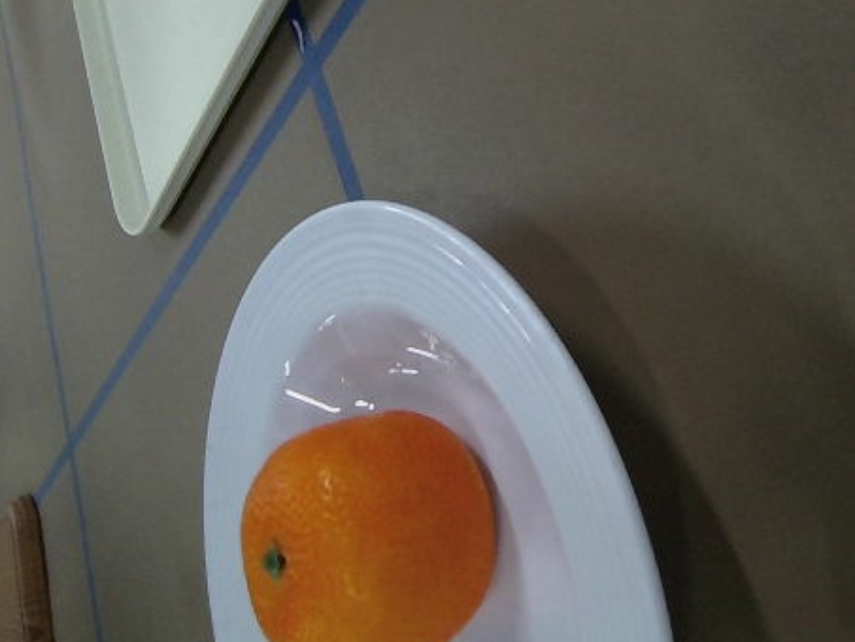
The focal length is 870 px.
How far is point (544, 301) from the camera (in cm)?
24.1
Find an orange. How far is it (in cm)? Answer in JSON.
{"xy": [368, 523], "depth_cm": 21.7}
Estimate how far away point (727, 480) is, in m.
0.20
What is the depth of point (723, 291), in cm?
19.7
